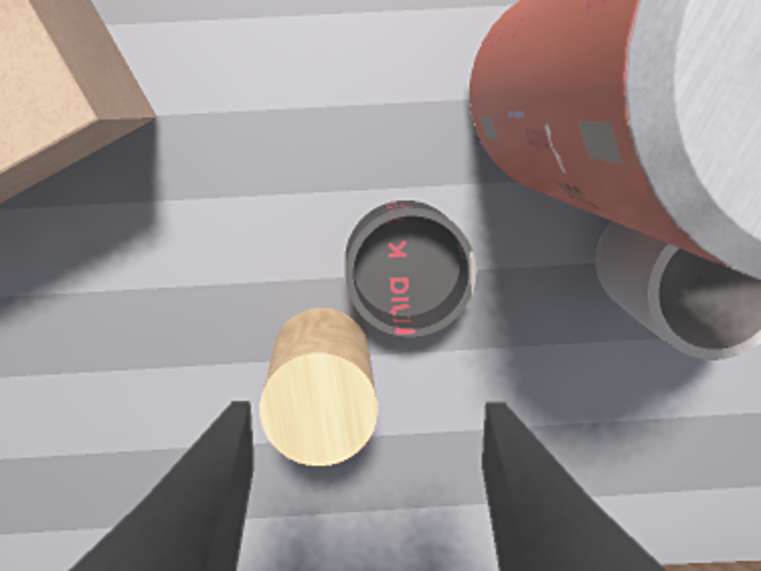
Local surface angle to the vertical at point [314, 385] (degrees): 90
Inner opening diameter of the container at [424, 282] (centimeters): 2.8
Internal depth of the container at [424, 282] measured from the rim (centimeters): 1.5
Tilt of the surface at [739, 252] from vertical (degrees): 45
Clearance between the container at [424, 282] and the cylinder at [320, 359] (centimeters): 0.5
